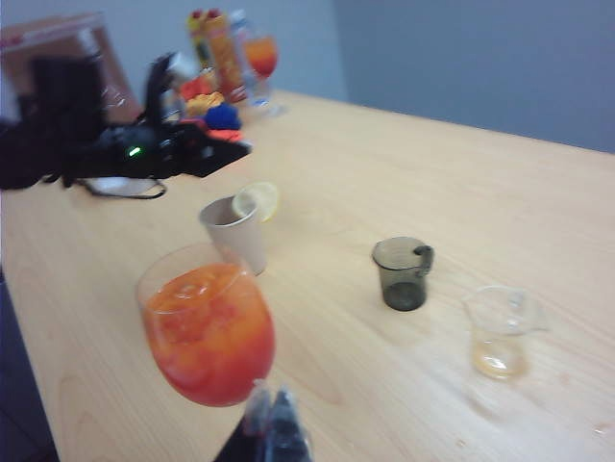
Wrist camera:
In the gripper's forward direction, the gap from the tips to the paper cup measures 376 mm.
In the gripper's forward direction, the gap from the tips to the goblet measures 114 mm.
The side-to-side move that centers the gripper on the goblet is 51 mm left.
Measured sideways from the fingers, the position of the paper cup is 91 mm left.
